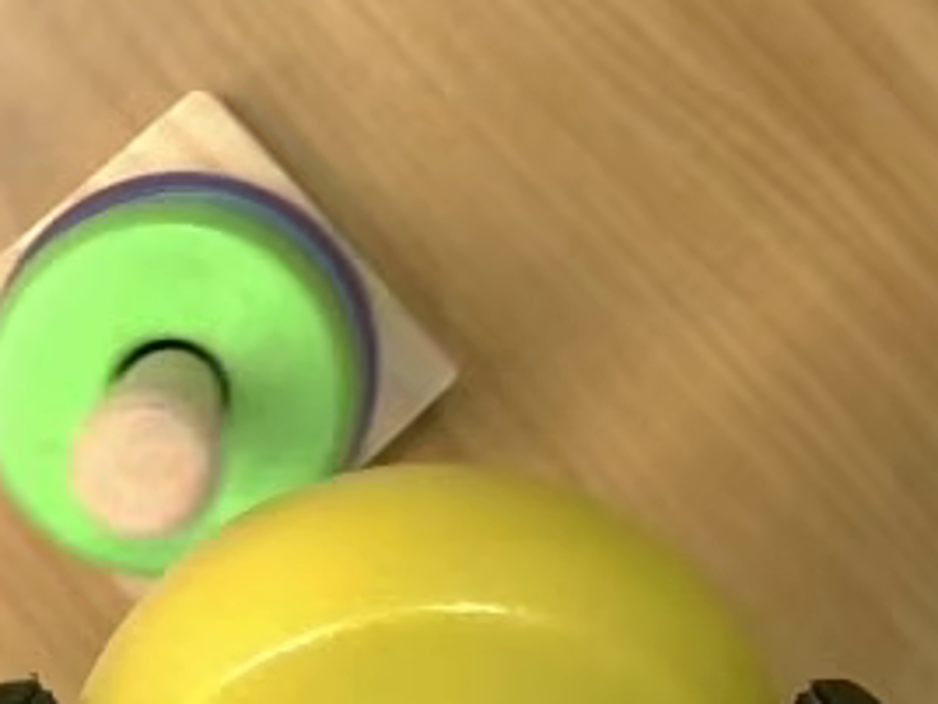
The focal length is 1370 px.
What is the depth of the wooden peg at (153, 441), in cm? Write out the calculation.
Physical span: about 1.6 cm
Opposite edges: (98, 403), (216, 485)
Span in pixels = sqrt((216 - 98)^2 + (485 - 403)^2) = 144 px
Distance = focal length * physical span / span in pixels = 1370 * 1.6 / 144 = 15.2 cm
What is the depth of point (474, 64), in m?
0.316
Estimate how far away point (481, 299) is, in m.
0.317
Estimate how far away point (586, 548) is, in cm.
8.4
